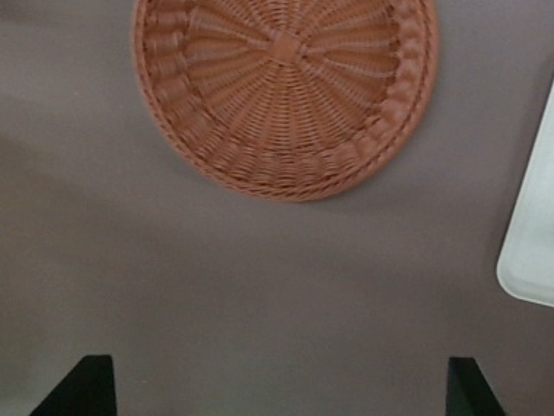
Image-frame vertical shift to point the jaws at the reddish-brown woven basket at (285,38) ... up
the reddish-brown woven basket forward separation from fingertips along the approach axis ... 0.429 m
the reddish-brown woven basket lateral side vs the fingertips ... left
